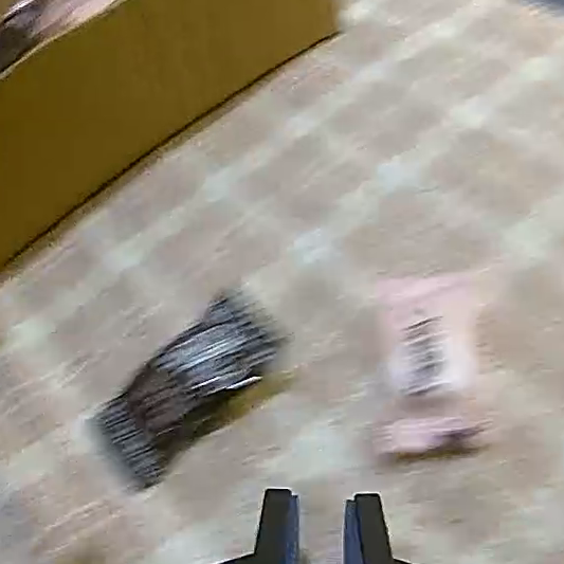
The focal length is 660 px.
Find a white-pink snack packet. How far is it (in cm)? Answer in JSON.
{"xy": [429, 315], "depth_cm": 16.4}
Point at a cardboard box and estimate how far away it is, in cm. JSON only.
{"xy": [106, 91], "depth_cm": 20.9}
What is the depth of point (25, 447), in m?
0.17
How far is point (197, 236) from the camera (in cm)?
20.5
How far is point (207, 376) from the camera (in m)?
0.17
